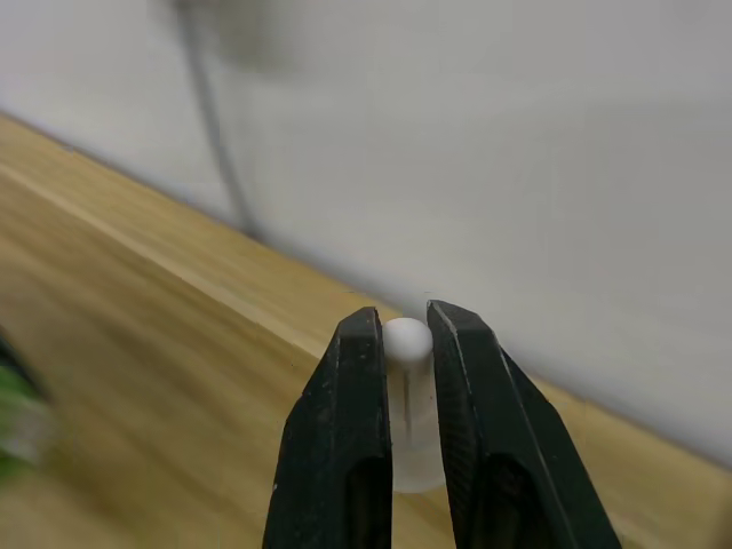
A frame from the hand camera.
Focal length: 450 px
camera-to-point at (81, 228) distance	31.7 cm
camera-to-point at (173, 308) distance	26.9 cm
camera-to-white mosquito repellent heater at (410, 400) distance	9.3 cm
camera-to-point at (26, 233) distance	31.3 cm
